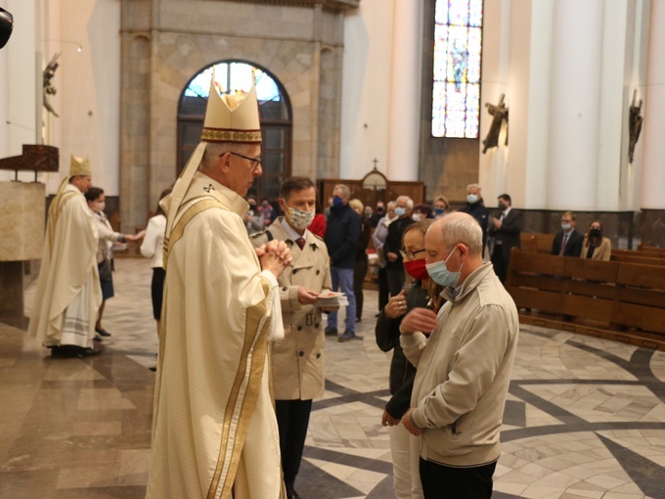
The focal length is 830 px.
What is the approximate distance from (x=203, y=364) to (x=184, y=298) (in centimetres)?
25

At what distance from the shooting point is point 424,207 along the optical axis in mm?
9101

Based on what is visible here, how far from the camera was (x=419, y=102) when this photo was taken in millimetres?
22557

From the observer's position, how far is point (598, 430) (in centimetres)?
628

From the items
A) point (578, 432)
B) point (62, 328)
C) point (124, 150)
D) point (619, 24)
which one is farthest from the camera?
point (124, 150)

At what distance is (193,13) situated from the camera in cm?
2086

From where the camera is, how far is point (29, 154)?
8.62 m

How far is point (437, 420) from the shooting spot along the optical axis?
2.98 meters

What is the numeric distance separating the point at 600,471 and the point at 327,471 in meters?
1.77

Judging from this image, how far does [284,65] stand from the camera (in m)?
21.5

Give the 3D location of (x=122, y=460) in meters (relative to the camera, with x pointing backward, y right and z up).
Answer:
(-4.91, -1.23, -1.24)

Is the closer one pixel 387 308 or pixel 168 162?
pixel 387 308

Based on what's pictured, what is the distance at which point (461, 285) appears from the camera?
10.4 ft

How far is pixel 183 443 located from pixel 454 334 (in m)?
1.07

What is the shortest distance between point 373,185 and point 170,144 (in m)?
5.19

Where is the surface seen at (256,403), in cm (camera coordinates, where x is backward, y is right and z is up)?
(-309, -28, -57)

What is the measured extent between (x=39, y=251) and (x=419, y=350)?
6844mm

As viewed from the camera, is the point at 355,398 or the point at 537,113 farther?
the point at 537,113

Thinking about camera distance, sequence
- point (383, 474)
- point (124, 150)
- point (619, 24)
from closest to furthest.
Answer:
point (383, 474) < point (619, 24) < point (124, 150)

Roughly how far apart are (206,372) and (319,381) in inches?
56.7

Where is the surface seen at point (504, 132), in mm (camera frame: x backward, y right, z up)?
(-18687, 3866, 2632)

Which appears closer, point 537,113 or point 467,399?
point 467,399

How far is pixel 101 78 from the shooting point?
20804 mm
